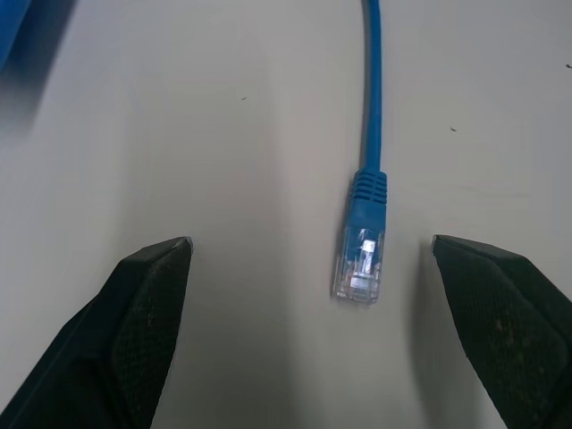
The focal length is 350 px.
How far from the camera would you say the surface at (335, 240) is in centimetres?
Approximately 10.4 cm

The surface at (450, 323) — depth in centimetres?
Approximately 9.8 cm

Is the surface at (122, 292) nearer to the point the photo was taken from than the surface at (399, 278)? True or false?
True

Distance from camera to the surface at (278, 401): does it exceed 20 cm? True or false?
False

